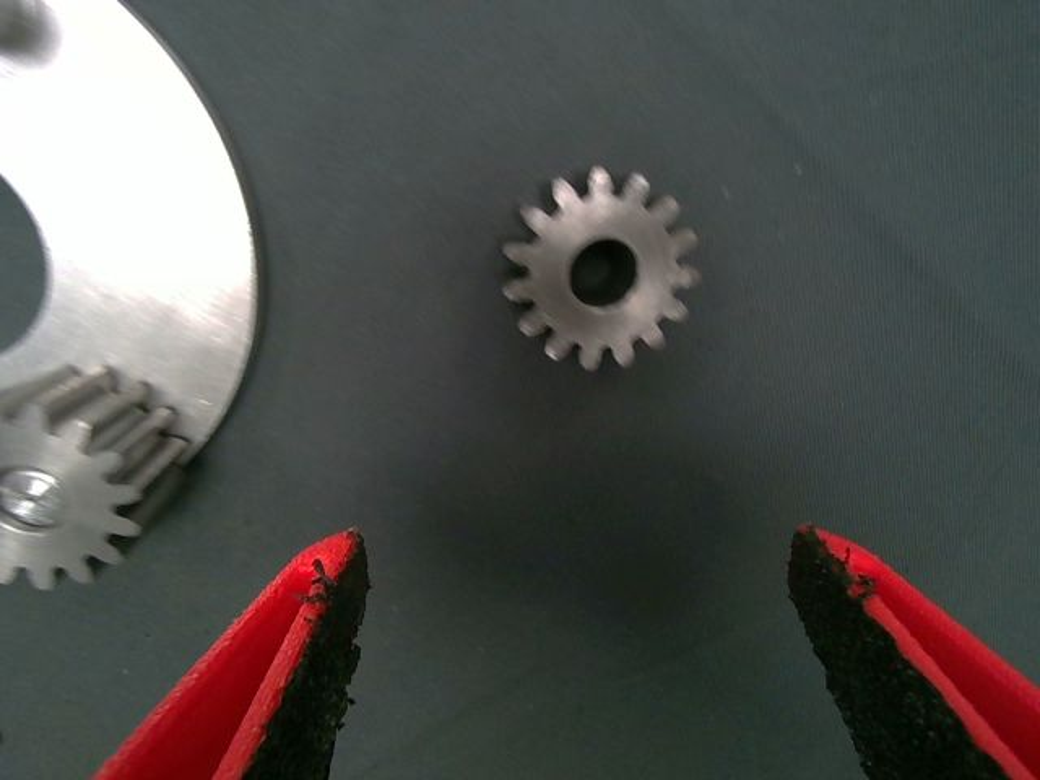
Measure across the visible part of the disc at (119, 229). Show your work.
True size ≈ 4.4 cm
Opposite edges: (39, 229), (251, 229)
Size in the image = 251 - 39 = 212 px
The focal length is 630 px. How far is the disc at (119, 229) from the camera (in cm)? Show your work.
Depth = focal length · true size / size in the image = 630 · 4.4 / 212 = 13.1 cm
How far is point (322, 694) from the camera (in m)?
0.075
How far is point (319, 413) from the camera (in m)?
0.161
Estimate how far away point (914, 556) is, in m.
0.196
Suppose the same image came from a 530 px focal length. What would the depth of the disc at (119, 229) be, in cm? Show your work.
Depth = focal length · true size / size in the image = 530 · 4.4 / 212 = 11.0 cm
